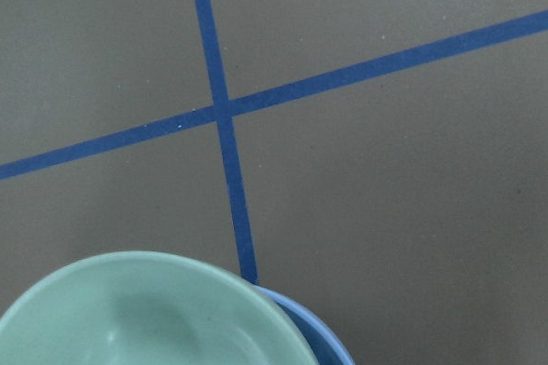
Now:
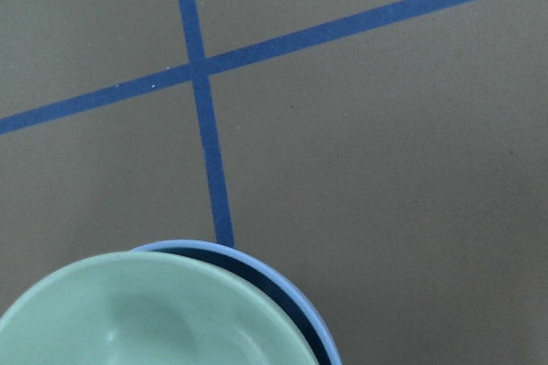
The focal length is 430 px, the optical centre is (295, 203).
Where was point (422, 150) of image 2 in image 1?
[434, 188]
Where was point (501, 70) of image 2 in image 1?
[508, 113]
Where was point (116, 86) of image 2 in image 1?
[145, 125]
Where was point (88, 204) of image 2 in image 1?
[118, 237]
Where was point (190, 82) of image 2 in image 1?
[215, 123]
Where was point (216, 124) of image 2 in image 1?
[239, 162]
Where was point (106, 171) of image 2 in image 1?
[136, 206]
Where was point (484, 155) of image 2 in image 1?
[493, 193]
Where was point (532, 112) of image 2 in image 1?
[538, 153]
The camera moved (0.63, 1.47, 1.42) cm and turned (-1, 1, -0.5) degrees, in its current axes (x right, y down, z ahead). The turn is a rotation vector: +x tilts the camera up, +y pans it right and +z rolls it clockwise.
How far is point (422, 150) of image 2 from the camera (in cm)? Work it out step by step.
In image 1: (434, 188)
Lens distortion: small
With the camera's turn undone = (434, 188) rotated by (1, -1, 0.5) degrees = (426, 182)
Shift in y = 182 − 150 = 32 px
Pixels from centre = 182 − 203 = -21 px
Depth = (focal length × move down − pixels from centre × move ahead) ÷ shift = (430 × 1.47 − (-21) × 1.42) ÷ 32 = (632.1 − (-29.82)) ÷ 32 = 661.92 ÷ 32 = 20.7 cm
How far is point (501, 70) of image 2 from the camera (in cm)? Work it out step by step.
In image 1: (508, 113)
Lens distortion: small
With the camera's turn undone = (508, 113) rotated by (1, -1, 0.5) degrees = (500, 108)
Shift in y = 108 − 70 = 38 px
Pixels from centre = 108 − 203 = -95 px
Depth = (focal length × move down − pixels from centre × move ahead) ÷ shift = (430 × 1.47 − (-95) × 1.42) ÷ 38 = (632.1 − (-134.9)) ÷ 38 = 767 ÷ 38 = 20.2 cm
